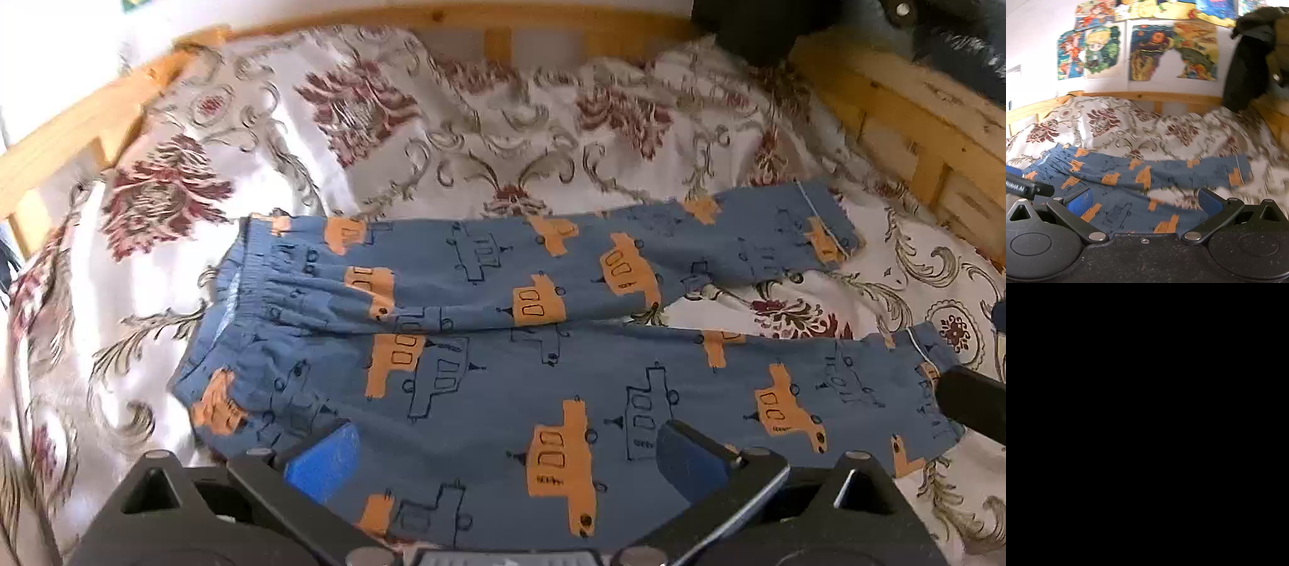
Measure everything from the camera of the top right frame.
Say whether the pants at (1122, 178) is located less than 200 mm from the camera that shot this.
nope

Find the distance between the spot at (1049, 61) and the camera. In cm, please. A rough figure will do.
96 cm

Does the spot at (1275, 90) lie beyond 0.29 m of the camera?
yep

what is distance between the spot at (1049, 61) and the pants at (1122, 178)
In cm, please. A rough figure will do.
111 cm

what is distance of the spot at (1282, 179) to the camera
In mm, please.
286 mm

